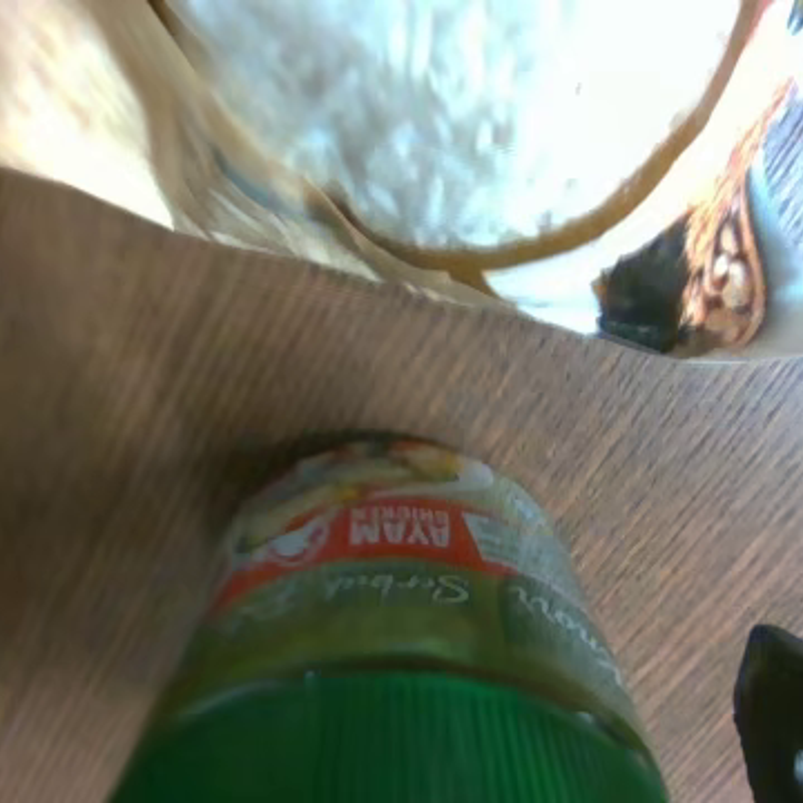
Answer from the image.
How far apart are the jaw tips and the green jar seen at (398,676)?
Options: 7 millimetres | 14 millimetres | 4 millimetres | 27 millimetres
27 millimetres
